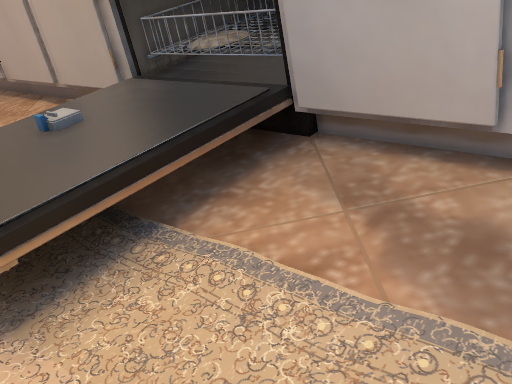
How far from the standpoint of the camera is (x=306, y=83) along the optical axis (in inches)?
40.95

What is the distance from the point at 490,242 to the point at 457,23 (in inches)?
13.76

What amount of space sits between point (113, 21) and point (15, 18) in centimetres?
59.3

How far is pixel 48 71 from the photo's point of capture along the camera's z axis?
5.916 feet

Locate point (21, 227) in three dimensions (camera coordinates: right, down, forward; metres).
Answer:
(-0.341, 0.052, 0.712)

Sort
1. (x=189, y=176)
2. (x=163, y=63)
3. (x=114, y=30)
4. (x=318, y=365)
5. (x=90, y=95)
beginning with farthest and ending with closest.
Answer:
(x=163, y=63), (x=114, y=30), (x=90, y=95), (x=189, y=176), (x=318, y=365)

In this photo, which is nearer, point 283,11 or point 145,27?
point 283,11

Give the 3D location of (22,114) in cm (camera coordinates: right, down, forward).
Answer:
(-91.9, -30.5, 192.9)

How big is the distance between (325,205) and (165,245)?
298 millimetres

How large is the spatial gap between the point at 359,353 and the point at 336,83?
0.582m

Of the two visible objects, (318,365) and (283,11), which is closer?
(318,365)

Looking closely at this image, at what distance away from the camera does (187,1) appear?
1560 millimetres

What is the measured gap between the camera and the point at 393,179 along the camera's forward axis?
3.076 ft

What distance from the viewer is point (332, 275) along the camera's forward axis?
724 millimetres

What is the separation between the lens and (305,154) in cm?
111.1

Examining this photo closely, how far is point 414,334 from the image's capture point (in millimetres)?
586

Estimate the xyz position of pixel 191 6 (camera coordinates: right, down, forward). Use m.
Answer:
(-0.207, -0.596, 1.575)

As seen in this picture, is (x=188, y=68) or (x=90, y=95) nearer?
(x=90, y=95)

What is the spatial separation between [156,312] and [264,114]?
0.516 meters

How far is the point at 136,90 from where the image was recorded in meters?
1.293

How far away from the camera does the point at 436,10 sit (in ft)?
2.606

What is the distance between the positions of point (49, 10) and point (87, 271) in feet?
3.637

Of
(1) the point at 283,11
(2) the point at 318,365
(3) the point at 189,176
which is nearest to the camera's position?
(2) the point at 318,365
